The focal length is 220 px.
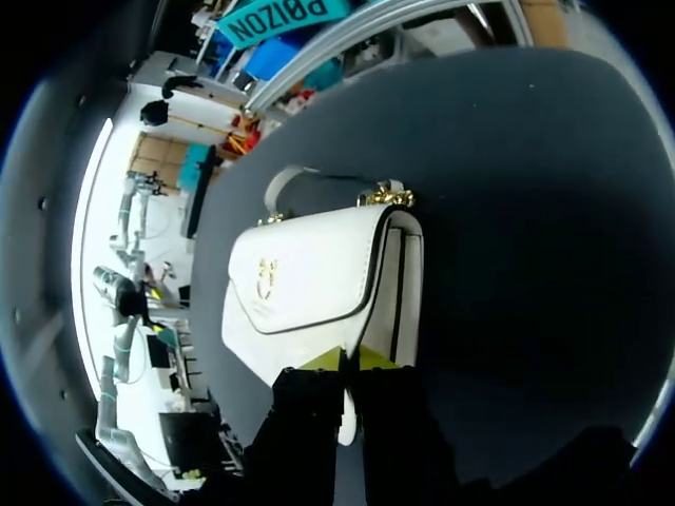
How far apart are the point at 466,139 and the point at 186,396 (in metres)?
3.520

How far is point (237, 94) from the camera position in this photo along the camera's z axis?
7.848 feet

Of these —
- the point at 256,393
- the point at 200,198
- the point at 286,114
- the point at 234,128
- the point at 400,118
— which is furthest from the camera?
the point at 234,128

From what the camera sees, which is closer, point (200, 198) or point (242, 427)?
point (242, 427)

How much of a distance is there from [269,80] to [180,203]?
2837 mm

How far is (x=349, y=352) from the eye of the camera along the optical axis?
0.340 ft

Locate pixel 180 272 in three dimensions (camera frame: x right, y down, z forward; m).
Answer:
(-2.425, 0.152, 2.569)

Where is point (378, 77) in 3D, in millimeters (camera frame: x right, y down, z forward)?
(33, -207, 186)

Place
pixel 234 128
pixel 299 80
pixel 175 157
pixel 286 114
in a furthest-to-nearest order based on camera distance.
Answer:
pixel 234 128
pixel 175 157
pixel 286 114
pixel 299 80

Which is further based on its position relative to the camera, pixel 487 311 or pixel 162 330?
pixel 162 330

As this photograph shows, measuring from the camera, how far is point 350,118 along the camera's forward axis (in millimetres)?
207

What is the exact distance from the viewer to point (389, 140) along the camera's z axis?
0.552 ft

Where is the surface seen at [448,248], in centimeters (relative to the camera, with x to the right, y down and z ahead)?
(6.1, -0.8, 12.8)

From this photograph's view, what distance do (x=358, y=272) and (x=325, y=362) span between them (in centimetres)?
4.7

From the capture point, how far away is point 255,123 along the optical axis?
9.045ft

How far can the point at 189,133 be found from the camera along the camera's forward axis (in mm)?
2245

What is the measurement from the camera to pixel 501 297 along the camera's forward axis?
102 millimetres

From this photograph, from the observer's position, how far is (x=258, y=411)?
0.273 m

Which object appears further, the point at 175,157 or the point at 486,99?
the point at 175,157

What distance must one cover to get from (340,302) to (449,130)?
142 mm

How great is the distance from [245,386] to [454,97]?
0.469 metres

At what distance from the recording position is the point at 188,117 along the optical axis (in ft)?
7.497

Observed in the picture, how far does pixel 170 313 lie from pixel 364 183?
2.242 meters
